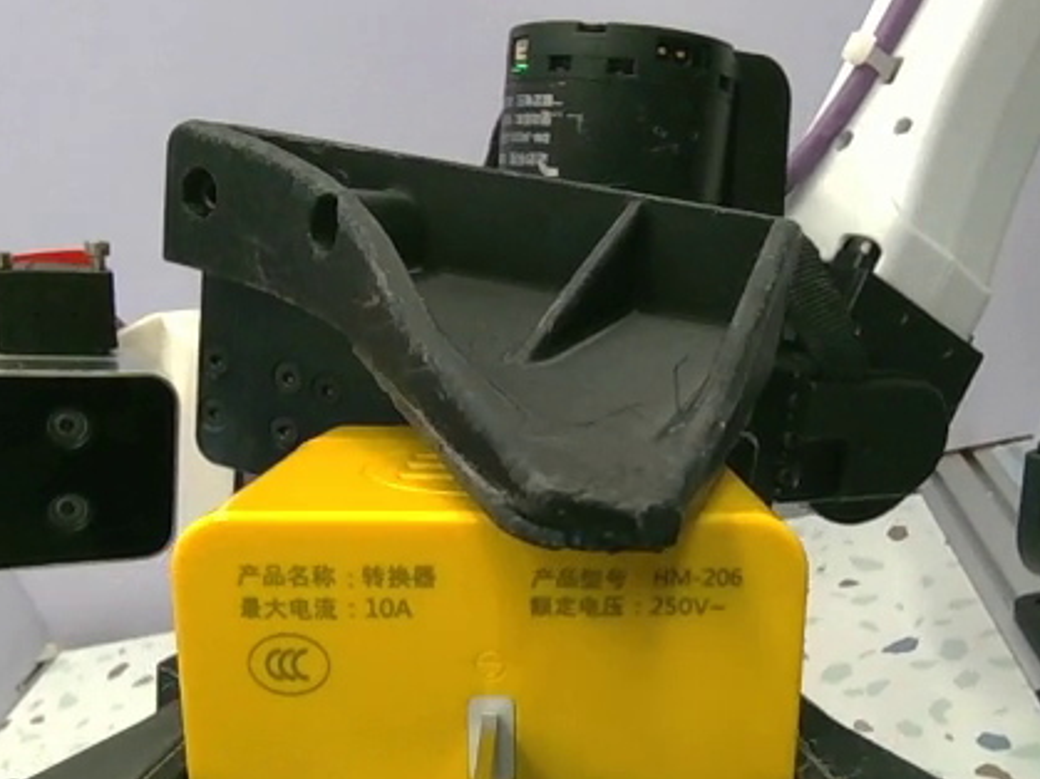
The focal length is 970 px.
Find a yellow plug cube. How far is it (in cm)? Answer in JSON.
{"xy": [492, 762], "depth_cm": 8.9}
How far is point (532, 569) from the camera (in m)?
0.087
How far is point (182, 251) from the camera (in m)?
0.153
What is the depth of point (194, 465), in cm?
20.7
